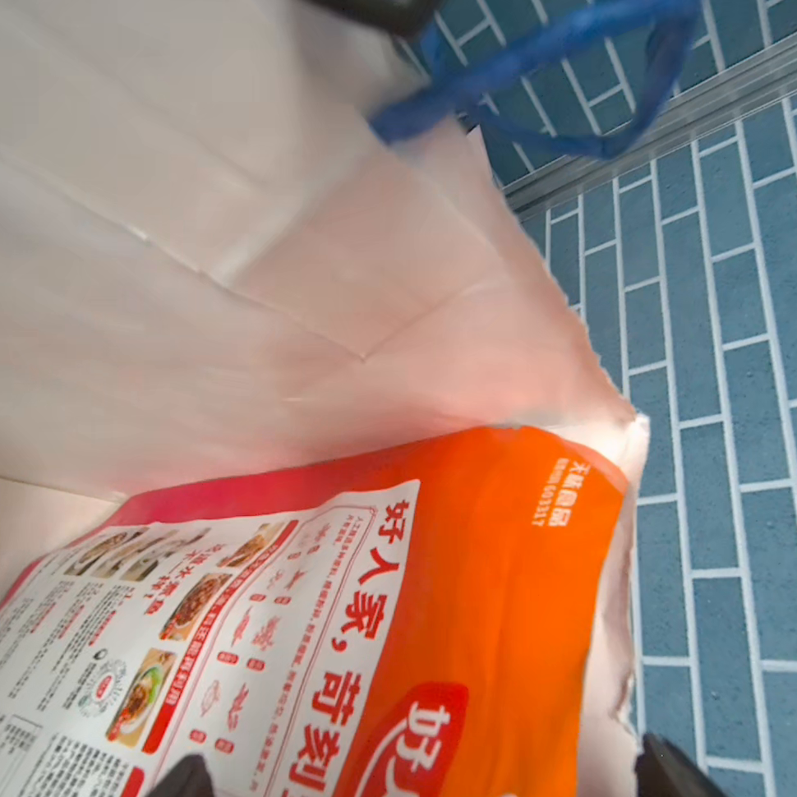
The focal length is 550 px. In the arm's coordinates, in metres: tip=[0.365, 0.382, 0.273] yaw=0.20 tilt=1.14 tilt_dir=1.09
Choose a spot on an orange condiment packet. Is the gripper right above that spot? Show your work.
Orange condiment packet: at (386, 627)
Spot straight below the gripper: (417, 771)
Error right in the picture ≈ 0.005 m (measured parallel to the ground, though from here the point appears left of the landing spot)
Error up in the picture ≈ 0.023 m
Picture right, in the arm's axes = (cos(yaw), sin(yaw)) = (cos(0.20), sin(0.20)) = (0.980, 0.199)
Picture up, in the arm's axes = (-sin(yaw), cos(yaw)) = (-0.199, 0.980)
Move = error right × picture right + error up × picture up = 0.005 × (0.980, 0.199) + 0.023 × (-0.199, 0.980) = (0.000, 0.024) m
Goal = tip + move = (0.365, 0.382) + (0.000, 0.024) = (0.365, 0.406) m
Length of the move = √(0.000² + 0.024²) = 0.024 m
Lined up (within 0.02 m)? 0.024 ≥ 0.02, so no
